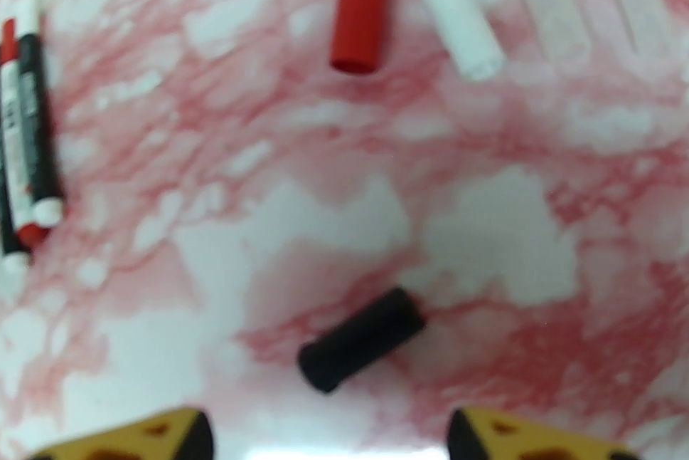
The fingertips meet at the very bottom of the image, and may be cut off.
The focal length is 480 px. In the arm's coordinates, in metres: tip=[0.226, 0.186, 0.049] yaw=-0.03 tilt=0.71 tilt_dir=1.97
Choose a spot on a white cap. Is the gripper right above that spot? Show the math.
White cap: at (461, 25)
Going straight down, the gripper lands at: (396, 387)
Offset right in the image ≈ 0.028 m
Offset up in the image ≈ 0.105 m
Image right, in the arm's axes = (cos(yaw), sin(yaw)) = (cos(-0.03), sin(-0.03)) = (1.000, -0.030)
Image up, in the arm's axes = (-sin(yaw), cos(yaw)) = (0.030, 1.000)
Move = offset right × image right + offset up × image up = 0.028 × (1.000, -0.030) + 0.105 × (0.030, 1.000) = (0.031, 0.104) m
New position = tip + move = (0.226, 0.186) + (0.031, 0.104) = (0.257, 0.290) m
Distance to move = √(0.031² + 0.104²) = 0.109 m
Lined up (within 0.02 m)? 0.109 ≥ 0.02, so no
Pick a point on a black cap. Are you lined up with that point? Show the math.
Black cap: at (389, 321)
Going straight down, the gripper lands at: (396, 387)
Offset right in the image ≈ 0.000 m
Offset up in the image ≈ 0.022 m
Image right, in the arm's axes = (cos(yaw), sin(yaw)) = (cos(-0.03), sin(-0.03)) = (1.000, -0.030)
Image up, in the arm's axes = (-sin(yaw), cos(yaw)) = (0.030, 1.000)
Move = offset right × image right + offset up × image up = 0.000 × (1.000, -0.030) + 0.022 × (0.030, 1.000) = (0.001, 0.022) m
New position = tip + move = (0.226, 0.186) + (0.001, 0.022) = (0.227, 0.208) m
Distance to move = √(0.001² + 0.022²) = 0.022 m
Lined up (within 0.02 m)? 0.022 ≥ 0.02, so no
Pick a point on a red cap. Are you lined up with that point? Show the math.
Red cap: at (357, 43)
Going straight down, the gripper lands at: (396, 387)
Offset right in the image ≈ -0.005 m
Offset up in the image ≈ 0.104 m
Image right, in the arm's axes = (cos(yaw), sin(yaw)) = (cos(-0.03), sin(-0.03)) = (1.000, -0.030)
Image up, in the arm's axes = (-sin(yaw), cos(yaw)) = (0.030, 1.000)
Move = offset right × image right + offset up × image up = -0.005 × (1.000, -0.030) + 0.104 × (0.030, 1.000) = (-0.002, 0.104) m
New position = tip + move = (0.226, 0.186) + (-0.002, 0.104) = (0.224, 0.290) m
Distance to move = √((-0.002)² + 0.104²) = 0.104 m
Lined up (within 0.02 m)? 0.104 ≥ 0.02, so no
